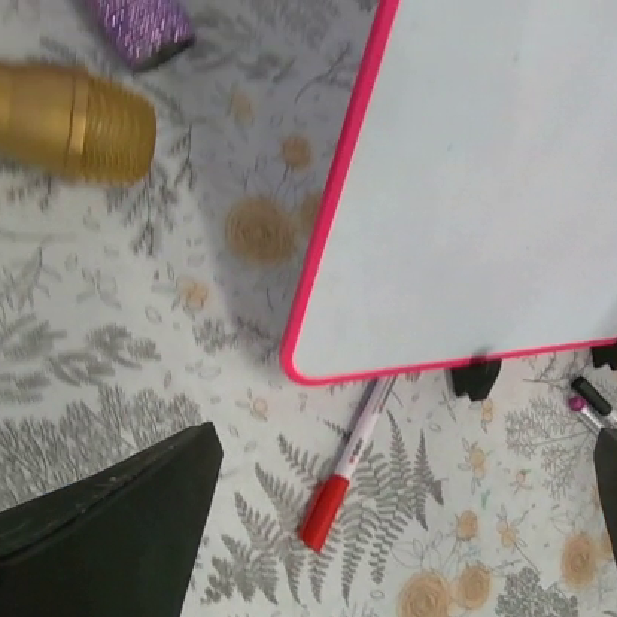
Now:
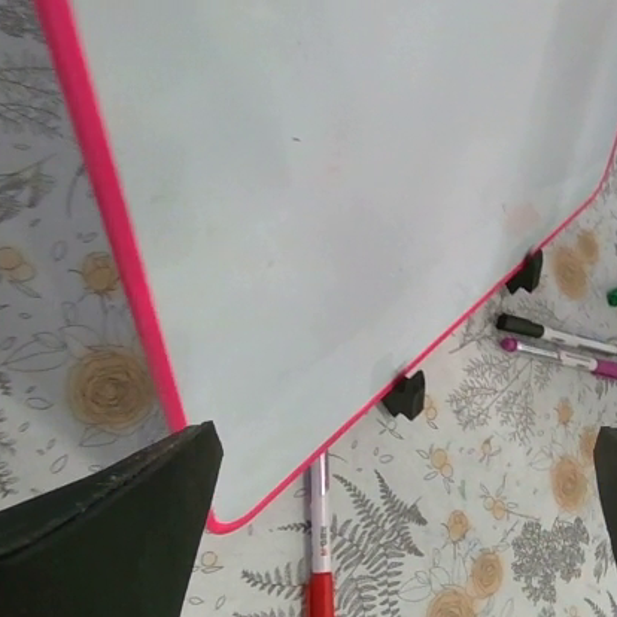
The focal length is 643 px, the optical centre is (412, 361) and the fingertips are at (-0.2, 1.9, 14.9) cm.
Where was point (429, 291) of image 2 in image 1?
[532, 315]
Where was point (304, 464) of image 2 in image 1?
[373, 374]
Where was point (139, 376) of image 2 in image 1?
[284, 236]
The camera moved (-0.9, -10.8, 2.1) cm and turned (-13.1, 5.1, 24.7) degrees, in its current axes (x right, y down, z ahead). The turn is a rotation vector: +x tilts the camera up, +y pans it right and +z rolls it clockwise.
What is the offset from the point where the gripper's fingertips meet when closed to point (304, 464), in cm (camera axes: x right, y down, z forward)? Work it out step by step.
Same point in image 1: (373, 374)
Lens distortion: small
Without the rotation = (373, 374) rotated by (13.1, -5.1, -24.7) degrees = (293, 257)
Shift in y = 257 - 464 = -207 px
Pixels from centre = 257 - 361 = -104 px
Depth = (focal length * move down - pixels from centre * move ahead) / shift = (643 * (-10.8) - (-104) * 2.1) / (-207) = (-6944.4 - (-218.4)) / (-207) = -6726 / (-207) = 32.5 cm
Right of the camera = (x - centre x) * depth / focal length = (304 - 412) * 32.5 / 643 = -5.5 cm
Down from the camera = (y - centre y) * depth / focal length = (464 - 361) * 32.5 / 643 = 5.2 cm
Offset = (right, down, depth) - fingertips = (-5.5, 5.2, 32.5) - (-0.2, 1.9, 14.9) = (-5.3, 3.3, 17.6) cm
Is that point where the fingertips would close? no
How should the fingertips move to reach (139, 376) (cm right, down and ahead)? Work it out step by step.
Same point in image 1: (284, 236)
Lens distortion: small
Without the rotation = (284, 236) rotated by (13.1, -5.1, -24.7) degrees = (137, 159)
Shift in y = 159 - 376 = -217 px
Pixels from centre = 159 - 361 = -202 px
Depth = (focal length * move down - pixels from centre * move ahead) / shift = (643 * (-10.8) - (-202) * 2.1) / (-217) = (-6944.4 - (-424.2)) / (-217) = -6520.2 / (-217) = 30.0 cm
Right of the camera = (x - centre x) * depth / focal length = (139 - 412) * 30.0 / 643 = -12.7 cm
Down from the camera = (y - centre y) * depth / focal length = (376 - 361) * 30.0 / 643 = 0.7 cm
Offset = (right, down, depth) - fingertips = (-12.7, 0.7, 30.0) - (-0.2, 1.9, 14.9) = (-12.5, -1.2, 15.1) cm
Is that point where the fingertips would close? no
